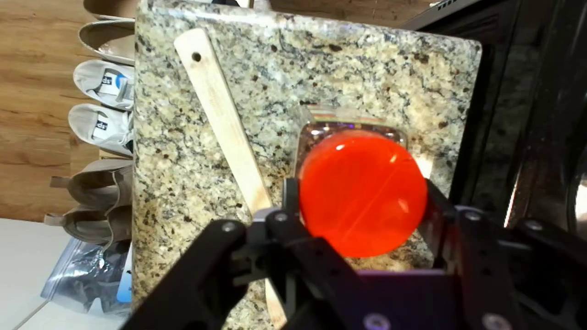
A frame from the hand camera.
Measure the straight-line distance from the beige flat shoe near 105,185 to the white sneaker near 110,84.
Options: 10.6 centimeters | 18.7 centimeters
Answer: 18.7 centimeters
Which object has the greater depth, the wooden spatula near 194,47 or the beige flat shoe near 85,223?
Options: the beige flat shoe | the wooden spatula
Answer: the beige flat shoe
